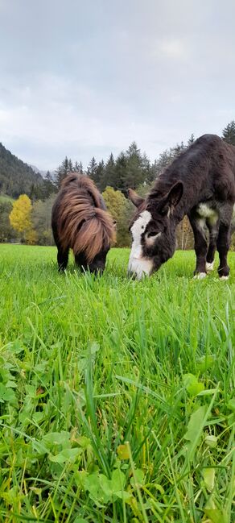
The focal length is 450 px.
Q: Which of the surface at (143, 222) or the surface at (156, 356) is the shorter distance from the camera?
A: The surface at (156, 356).
Q: The surface at (200, 150) vs the surface at (84, 225): is the first one nearer the camera? Return a boolean.
A: False
Q: I'd like the distance from the camera to the grazing animal @ (81, 224).
A: 3.80 m.
Q: Please compute the straight-line distance between the surface at (156, 356) and the grazing animal @ (81, 224).
A: 2.21 m.
